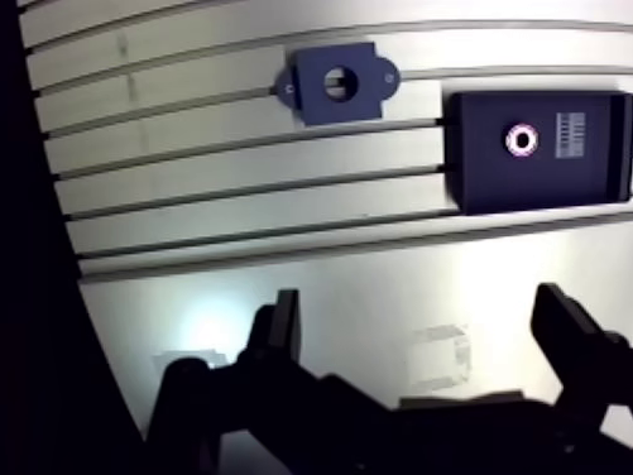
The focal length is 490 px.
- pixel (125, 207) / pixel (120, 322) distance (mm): 144
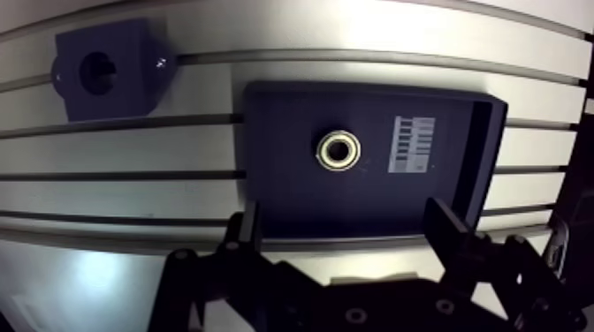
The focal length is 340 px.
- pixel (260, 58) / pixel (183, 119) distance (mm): 81
